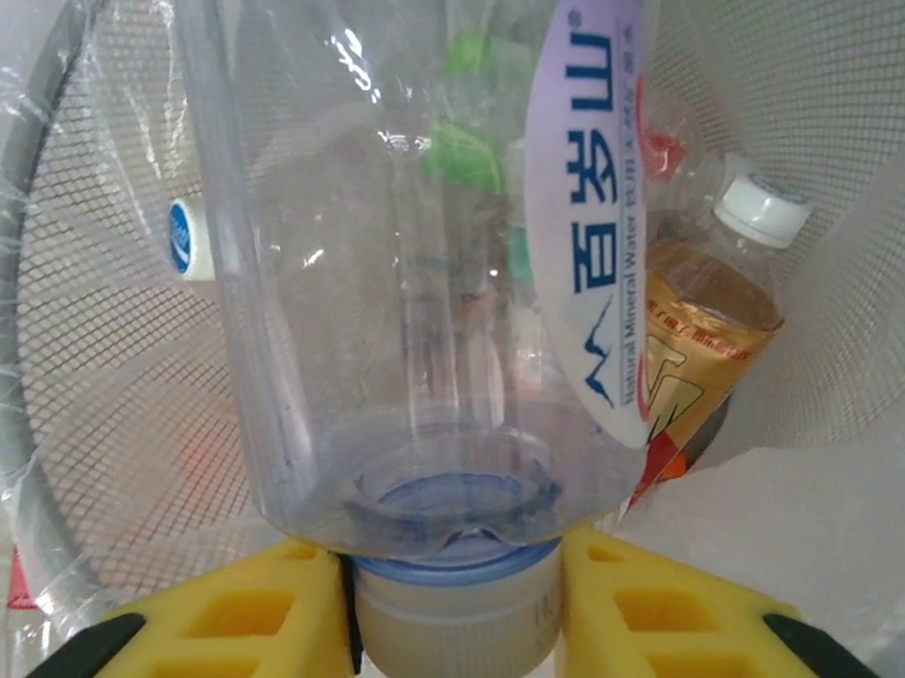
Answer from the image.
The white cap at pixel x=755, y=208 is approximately three centimetres in width.
